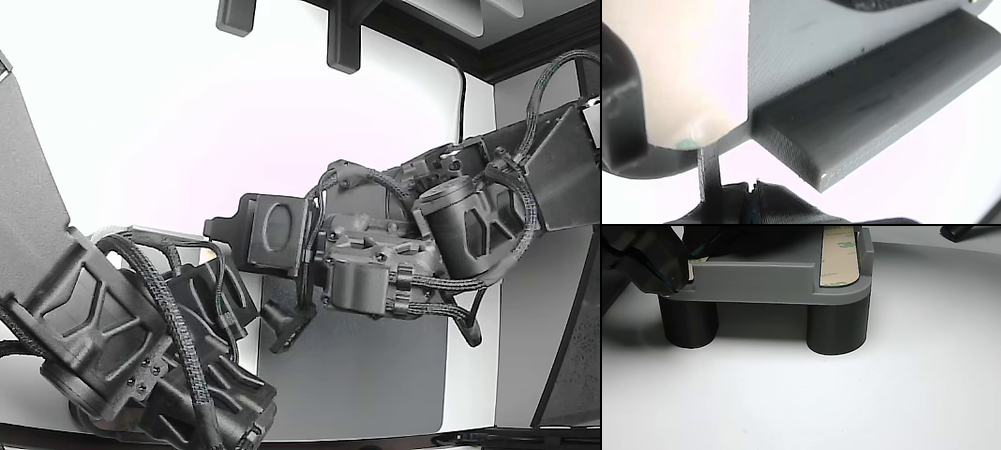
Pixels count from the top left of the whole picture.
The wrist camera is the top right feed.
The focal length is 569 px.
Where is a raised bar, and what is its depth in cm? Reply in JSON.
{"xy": [885, 96], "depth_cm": 13.1}
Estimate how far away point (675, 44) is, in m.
0.094
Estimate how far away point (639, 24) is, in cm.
8.5
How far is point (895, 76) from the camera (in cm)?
13.8
